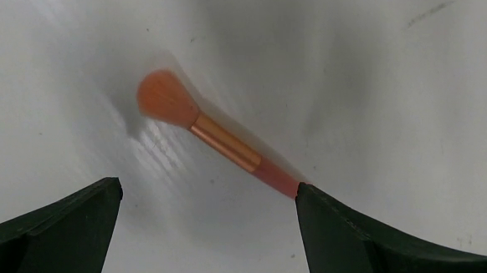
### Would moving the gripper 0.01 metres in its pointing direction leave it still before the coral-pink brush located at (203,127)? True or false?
true

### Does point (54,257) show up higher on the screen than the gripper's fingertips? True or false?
false

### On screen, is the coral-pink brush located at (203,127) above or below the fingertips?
above

